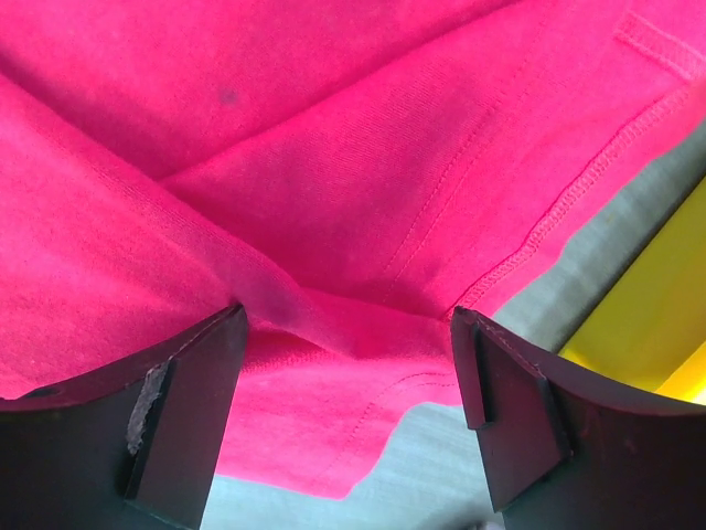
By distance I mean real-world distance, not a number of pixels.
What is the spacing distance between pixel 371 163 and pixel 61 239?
9.1 centimetres

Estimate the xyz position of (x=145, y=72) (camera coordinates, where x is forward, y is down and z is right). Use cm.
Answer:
(10.8, -4.8, -5.3)

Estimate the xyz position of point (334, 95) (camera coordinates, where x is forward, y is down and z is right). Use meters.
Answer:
(0.121, -0.047, -0.006)

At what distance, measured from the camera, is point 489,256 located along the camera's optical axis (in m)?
0.162

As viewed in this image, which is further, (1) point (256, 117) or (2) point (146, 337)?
(2) point (146, 337)

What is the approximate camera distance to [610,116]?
0.146 metres

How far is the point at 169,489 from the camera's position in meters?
0.093

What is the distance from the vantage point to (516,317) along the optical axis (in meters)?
0.196

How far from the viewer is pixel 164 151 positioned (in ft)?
0.391

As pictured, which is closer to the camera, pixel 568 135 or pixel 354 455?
pixel 568 135

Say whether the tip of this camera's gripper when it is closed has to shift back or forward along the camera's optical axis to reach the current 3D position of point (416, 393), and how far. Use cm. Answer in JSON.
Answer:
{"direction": "forward", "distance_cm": 3.5}

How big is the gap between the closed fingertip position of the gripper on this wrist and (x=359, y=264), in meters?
0.019

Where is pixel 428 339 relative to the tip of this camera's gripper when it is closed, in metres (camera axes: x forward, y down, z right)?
(0.017, 0.011, 0.031)

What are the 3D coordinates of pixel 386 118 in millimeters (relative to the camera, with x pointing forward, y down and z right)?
(126, -43, 9)

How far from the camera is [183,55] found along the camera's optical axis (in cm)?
10.8

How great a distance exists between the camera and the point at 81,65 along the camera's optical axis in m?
0.104

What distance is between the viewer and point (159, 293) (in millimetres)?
134

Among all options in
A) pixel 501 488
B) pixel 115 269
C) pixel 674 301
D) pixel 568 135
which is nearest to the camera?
pixel 501 488

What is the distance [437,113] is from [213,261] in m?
0.081

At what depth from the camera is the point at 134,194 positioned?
11.7 centimetres

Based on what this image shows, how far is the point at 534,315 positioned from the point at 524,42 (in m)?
0.119

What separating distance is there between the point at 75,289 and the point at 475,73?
0.444ft

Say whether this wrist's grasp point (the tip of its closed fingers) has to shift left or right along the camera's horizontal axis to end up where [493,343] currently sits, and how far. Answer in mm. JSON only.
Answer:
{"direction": "right", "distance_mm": 39}

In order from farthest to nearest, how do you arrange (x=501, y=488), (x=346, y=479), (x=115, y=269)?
1. (x=346, y=479)
2. (x=115, y=269)
3. (x=501, y=488)

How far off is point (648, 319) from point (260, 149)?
170mm

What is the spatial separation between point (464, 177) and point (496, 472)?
8.8cm
